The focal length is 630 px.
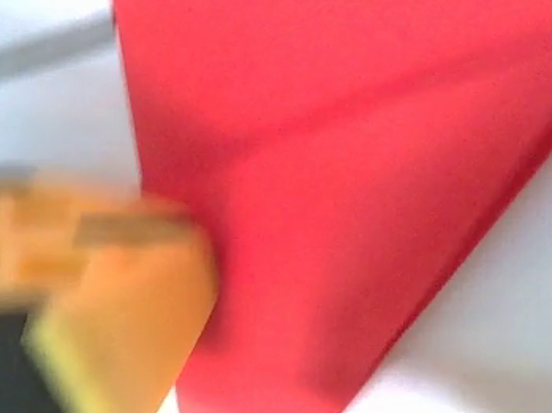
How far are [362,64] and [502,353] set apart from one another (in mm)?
52

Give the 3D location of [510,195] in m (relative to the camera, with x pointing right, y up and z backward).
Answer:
(0.035, 0.002, -0.098)

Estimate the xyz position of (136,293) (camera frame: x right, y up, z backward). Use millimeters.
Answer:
(-22, -14, -96)

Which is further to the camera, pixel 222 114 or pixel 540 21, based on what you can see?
pixel 222 114

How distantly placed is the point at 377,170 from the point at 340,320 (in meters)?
0.029

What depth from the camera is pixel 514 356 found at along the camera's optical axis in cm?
10.0

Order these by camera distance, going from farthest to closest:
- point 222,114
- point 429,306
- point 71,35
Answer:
point 71,35, point 222,114, point 429,306

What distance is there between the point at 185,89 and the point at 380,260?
56 mm

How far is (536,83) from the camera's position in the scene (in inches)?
3.71

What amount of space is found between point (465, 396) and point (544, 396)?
0.012 meters

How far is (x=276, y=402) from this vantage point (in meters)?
0.128

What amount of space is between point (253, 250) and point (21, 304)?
5.3cm

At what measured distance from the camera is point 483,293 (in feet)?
0.335

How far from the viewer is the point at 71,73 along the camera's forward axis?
0.516ft

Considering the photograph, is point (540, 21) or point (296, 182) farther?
point (296, 182)

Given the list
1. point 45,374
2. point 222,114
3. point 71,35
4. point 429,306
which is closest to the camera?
point 45,374

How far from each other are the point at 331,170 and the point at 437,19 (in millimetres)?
30

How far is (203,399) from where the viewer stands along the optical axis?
0.140 meters

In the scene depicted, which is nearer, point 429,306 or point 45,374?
point 45,374

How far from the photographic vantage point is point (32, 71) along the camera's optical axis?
0.167 metres

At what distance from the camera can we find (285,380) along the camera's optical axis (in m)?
0.125

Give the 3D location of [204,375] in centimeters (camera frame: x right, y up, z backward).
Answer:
(-1.6, -3.8, -13.9)

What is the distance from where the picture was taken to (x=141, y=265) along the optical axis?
0.100 meters
